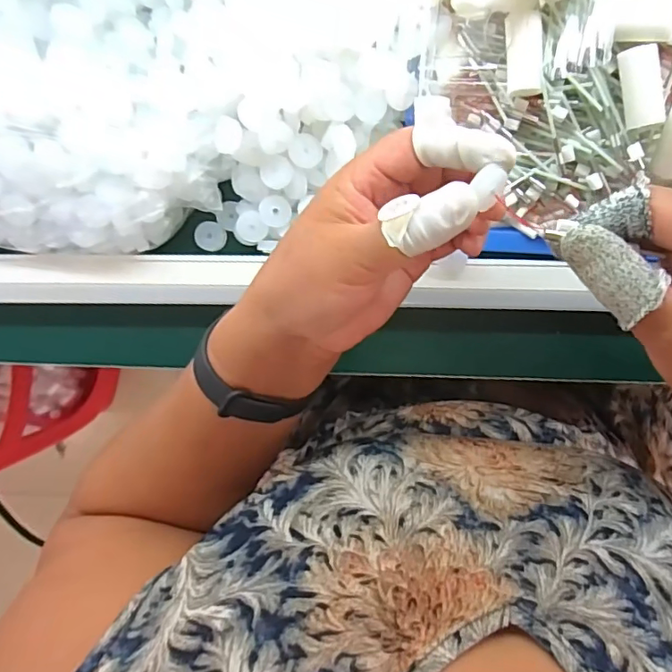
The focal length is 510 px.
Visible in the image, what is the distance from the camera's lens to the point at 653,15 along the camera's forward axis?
0.742 ft

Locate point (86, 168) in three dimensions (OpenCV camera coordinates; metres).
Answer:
(-0.147, -0.105, 0.346)

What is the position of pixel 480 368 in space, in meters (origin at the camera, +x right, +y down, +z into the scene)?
(0.116, 0.025, 0.385)

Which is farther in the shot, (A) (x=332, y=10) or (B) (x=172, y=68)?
(B) (x=172, y=68)

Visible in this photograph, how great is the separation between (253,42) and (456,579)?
12.28 inches

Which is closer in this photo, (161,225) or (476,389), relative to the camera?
(161,225)

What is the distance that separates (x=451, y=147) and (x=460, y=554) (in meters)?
0.191

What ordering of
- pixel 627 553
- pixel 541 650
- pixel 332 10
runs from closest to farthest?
pixel 541 650
pixel 627 553
pixel 332 10

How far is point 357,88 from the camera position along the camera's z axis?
30.3 centimetres

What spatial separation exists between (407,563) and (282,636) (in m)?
0.060

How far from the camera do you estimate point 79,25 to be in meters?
0.355

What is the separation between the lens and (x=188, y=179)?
34.9 centimetres

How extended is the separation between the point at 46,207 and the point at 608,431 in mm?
461

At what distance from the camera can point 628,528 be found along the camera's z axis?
0.790ft

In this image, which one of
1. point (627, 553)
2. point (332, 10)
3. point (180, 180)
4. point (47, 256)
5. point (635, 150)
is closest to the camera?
point (627, 553)

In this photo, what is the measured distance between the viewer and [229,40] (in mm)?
317

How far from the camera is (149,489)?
1.125ft

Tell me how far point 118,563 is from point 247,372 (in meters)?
0.138

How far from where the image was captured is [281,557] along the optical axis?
0.826 ft

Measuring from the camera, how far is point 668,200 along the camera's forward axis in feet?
0.629

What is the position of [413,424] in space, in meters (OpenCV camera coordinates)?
(0.061, 0.064, 0.374)

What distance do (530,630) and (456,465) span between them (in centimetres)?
9.2

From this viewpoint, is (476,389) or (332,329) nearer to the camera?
(332,329)
